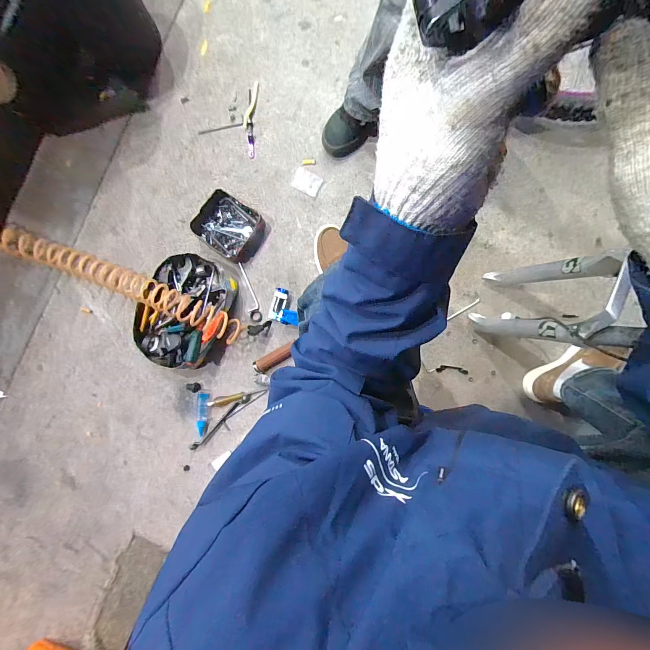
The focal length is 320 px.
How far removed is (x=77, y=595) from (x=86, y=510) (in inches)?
9.83

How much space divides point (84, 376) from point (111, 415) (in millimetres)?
139

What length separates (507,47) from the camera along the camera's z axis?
143 millimetres

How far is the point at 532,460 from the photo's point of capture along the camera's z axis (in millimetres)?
261

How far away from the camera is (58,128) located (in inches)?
34.11

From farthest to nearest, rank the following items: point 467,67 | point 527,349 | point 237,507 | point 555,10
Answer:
point 527,349 → point 237,507 → point 467,67 → point 555,10

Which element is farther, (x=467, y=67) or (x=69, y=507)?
(x=69, y=507)

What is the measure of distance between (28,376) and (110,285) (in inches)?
14.82

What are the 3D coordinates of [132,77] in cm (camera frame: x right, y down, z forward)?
(-52.4, -67.7, 88.5)

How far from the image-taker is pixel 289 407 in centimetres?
29.7

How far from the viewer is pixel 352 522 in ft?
0.716

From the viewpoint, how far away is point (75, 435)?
3.146ft

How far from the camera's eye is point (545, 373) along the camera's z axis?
0.843m

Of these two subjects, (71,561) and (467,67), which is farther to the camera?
(71,561)

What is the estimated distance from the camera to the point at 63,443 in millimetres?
961

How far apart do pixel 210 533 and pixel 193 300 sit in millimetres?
773

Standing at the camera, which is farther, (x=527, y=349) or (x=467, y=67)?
(x=527, y=349)

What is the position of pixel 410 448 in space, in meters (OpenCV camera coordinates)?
(0.078, 0.114, 0.298)

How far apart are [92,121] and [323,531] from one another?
1.163 metres

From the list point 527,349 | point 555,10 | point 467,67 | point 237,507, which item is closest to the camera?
point 555,10

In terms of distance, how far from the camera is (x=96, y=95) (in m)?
0.874

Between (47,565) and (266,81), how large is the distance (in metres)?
1.521

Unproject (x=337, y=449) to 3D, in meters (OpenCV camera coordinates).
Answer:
(0.009, 0.095, 0.248)
